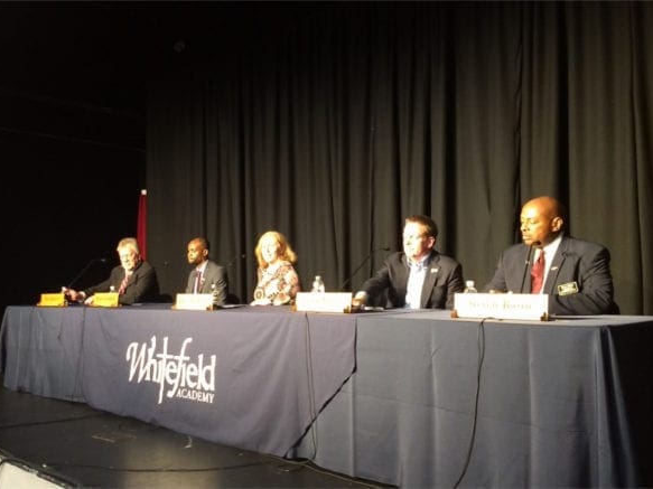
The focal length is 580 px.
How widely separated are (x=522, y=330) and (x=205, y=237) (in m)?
4.54

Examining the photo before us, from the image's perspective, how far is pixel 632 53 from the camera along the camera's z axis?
3.15 metres

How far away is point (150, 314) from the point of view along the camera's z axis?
264 cm

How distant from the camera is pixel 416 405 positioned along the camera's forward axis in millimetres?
1772

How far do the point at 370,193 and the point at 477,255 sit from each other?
100cm

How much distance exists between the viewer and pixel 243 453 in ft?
7.32

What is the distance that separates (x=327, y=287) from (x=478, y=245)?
52.4 inches

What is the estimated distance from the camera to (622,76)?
320cm

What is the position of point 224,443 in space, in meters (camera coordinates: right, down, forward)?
(-0.41, 0.80, 2.30)

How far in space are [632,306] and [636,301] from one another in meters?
0.04

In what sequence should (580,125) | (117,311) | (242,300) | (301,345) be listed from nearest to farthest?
(301,345)
(117,311)
(580,125)
(242,300)

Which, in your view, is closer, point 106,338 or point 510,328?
point 510,328

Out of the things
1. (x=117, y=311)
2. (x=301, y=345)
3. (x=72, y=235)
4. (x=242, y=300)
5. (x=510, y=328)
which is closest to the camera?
(x=510, y=328)

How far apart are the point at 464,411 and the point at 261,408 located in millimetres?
822

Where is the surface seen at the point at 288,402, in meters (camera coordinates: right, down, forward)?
(-0.14, 0.57, 2.10)

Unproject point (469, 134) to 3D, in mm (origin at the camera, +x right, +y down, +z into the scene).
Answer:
(921, -709, 3838)

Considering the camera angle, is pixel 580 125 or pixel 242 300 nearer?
pixel 580 125

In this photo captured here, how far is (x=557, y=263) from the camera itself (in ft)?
8.36

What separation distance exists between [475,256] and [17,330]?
299 cm

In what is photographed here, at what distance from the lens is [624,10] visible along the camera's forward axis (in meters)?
3.20

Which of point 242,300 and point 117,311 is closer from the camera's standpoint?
point 117,311

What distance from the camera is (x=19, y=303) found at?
6267 mm

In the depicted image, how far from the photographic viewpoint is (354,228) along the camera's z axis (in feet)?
14.7
